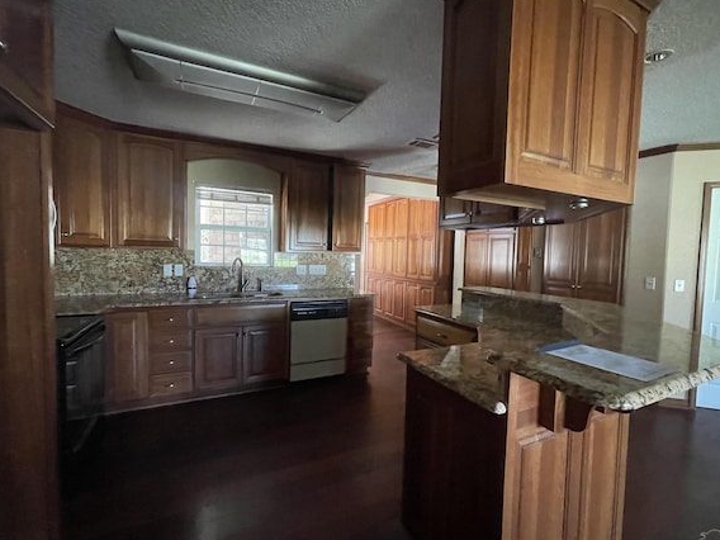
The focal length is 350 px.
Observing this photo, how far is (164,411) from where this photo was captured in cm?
301

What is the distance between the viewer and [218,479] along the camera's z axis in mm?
2135

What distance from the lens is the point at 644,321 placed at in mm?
1998

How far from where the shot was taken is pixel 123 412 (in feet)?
9.68

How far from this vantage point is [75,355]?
2.07 m

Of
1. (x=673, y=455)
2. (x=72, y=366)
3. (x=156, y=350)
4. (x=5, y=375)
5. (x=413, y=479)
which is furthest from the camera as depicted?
(x=156, y=350)

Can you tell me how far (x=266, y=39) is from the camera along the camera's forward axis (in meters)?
1.79

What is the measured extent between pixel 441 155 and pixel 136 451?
105 inches

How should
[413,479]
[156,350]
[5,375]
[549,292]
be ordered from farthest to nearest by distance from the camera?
[549,292] > [156,350] > [413,479] > [5,375]

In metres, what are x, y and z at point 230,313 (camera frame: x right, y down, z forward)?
(-1.19, 0.40, 3.26)

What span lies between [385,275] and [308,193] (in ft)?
12.0

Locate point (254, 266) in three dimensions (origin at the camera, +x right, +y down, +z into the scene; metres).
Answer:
(-1.17, -0.04, 3.93)

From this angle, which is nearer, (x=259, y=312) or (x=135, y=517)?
(x=135, y=517)

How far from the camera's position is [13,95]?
967mm

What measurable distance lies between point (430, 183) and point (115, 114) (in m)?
3.57

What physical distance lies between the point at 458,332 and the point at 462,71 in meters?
1.73

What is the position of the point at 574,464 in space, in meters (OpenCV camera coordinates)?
(0.81, 0.74, 1.34)

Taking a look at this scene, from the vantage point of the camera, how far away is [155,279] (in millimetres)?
3465

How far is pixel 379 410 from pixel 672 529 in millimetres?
1927

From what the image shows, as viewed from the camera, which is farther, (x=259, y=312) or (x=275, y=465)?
(x=259, y=312)

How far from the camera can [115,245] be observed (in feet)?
10.2

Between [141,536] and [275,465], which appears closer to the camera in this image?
[141,536]

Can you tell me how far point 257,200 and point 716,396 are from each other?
4.78 m
